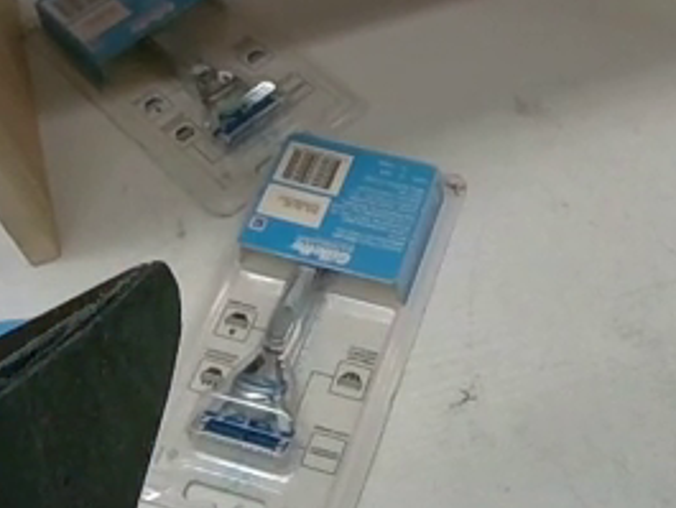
farther one between point [159, 371] and point [468, 294] = point [468, 294]
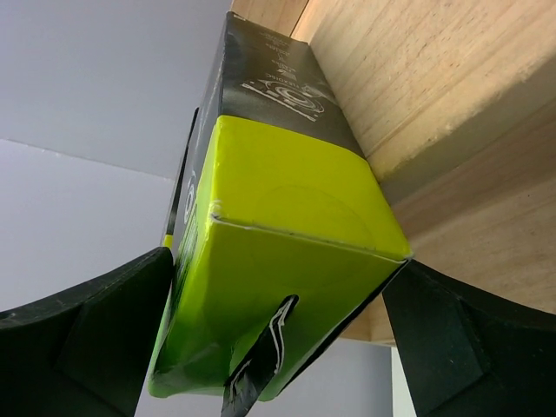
farther one between point [354, 106] and point [178, 138] = point [178, 138]
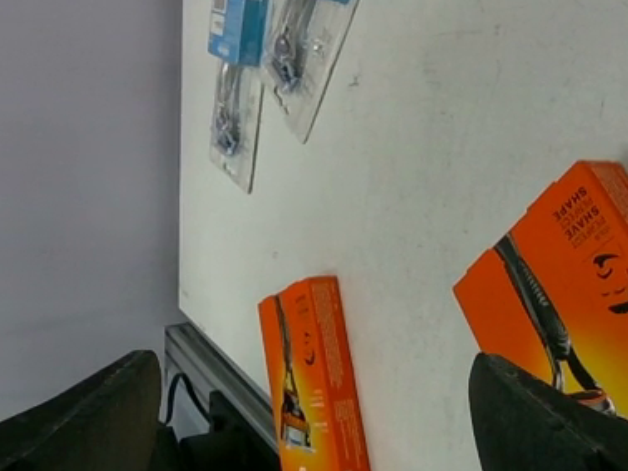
farther one between point [191, 169] and point [233, 7] = point [191, 169]
